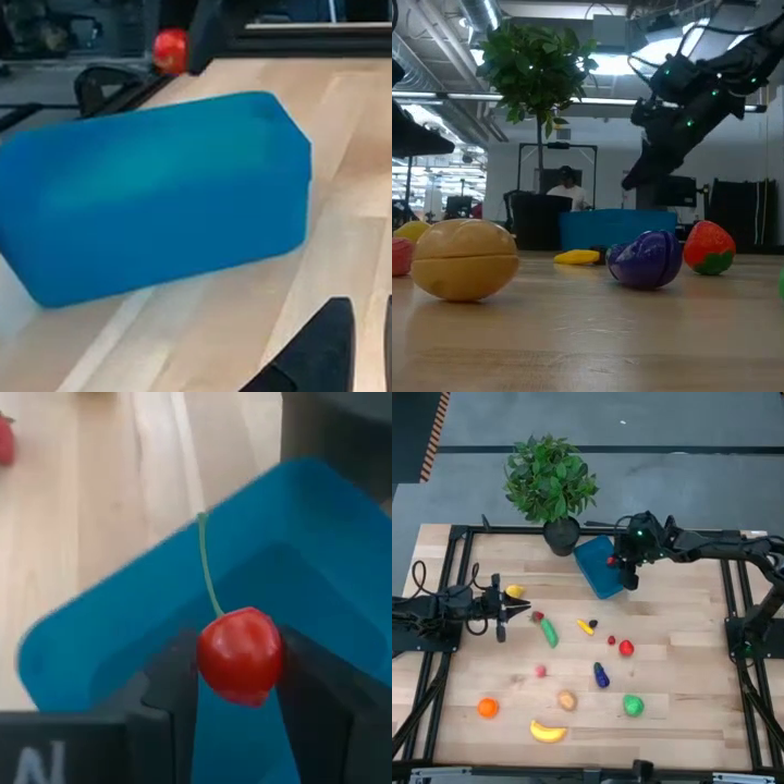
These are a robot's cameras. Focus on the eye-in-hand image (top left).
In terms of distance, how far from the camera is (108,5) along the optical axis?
3726 millimetres

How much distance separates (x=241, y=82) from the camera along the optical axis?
25.43 inches

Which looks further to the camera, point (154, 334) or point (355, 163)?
point (355, 163)

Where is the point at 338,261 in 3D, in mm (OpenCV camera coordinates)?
(86, 40, 324)

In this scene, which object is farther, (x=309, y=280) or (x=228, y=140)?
(x=228, y=140)

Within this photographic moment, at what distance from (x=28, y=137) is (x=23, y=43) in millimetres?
3817

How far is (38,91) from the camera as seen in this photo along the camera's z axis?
361.8cm

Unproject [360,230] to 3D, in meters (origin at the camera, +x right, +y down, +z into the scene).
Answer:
(0.107, 0.023, 0.348)

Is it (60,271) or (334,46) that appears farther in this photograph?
(334,46)

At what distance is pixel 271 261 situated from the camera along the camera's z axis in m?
0.34

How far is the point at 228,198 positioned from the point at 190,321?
0.237 feet

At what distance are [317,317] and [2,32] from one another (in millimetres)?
4201

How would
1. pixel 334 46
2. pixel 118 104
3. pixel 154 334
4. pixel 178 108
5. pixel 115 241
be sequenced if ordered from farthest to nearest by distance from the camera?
1. pixel 334 46
2. pixel 118 104
3. pixel 178 108
4. pixel 115 241
5. pixel 154 334

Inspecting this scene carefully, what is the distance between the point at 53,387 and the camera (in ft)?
0.93

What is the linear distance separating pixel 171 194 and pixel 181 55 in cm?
8.4

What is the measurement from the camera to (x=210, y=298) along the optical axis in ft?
1.04

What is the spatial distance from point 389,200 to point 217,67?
0.38m

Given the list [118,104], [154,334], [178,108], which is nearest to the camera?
[154,334]

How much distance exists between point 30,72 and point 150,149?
3772 millimetres

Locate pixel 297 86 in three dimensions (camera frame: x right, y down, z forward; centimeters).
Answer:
(11.3, -12.2, 60.8)

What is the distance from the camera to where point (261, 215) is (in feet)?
1.08

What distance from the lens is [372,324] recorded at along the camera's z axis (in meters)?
0.27

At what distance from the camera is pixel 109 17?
3.75 meters
